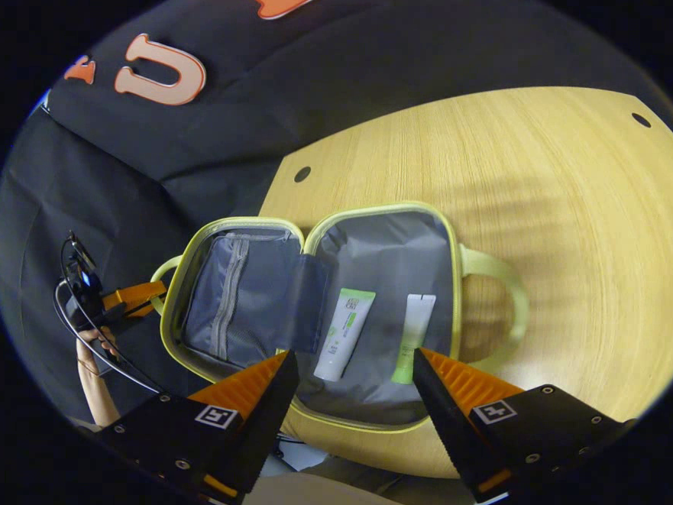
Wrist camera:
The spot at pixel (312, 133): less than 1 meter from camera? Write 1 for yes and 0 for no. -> 1
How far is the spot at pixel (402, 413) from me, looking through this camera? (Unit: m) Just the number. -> 0.210
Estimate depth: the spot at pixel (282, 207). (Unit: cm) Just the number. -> 59.9
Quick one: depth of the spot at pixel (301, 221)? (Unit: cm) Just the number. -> 53.5
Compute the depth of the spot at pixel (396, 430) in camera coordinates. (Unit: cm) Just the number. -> 17.6
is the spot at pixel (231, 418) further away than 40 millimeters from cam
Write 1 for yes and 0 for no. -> 1
